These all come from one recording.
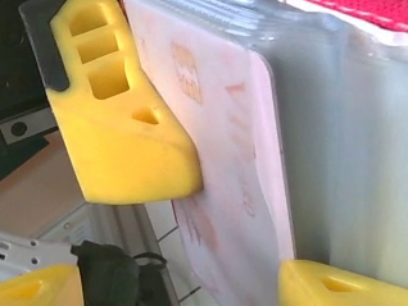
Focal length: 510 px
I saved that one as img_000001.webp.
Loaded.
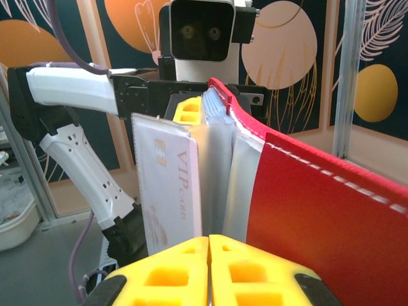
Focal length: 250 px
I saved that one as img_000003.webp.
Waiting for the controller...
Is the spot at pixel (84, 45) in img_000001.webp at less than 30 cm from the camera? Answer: yep
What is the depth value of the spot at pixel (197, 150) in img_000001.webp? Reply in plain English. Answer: About 11.0 cm.
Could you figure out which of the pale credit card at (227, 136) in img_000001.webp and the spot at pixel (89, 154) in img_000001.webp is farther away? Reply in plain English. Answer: The spot at pixel (89, 154) in img_000001.webp is the more distant one.
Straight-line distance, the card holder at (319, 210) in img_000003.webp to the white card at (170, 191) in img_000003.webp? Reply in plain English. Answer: That's roughly 6.2 cm.
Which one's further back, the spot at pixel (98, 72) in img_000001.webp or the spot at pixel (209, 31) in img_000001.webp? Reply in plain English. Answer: The spot at pixel (98, 72) in img_000001.webp sits farther back.
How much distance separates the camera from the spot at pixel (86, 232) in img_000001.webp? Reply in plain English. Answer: Roughly 75.1 cm.
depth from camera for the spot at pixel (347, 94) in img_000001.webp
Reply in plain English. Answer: It's roughly 7.0 cm from the lens.
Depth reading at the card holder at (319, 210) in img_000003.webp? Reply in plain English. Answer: Roughly 6.1 cm.
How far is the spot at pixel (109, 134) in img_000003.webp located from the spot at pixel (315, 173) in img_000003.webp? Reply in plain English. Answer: Straight line: 74.0 cm.
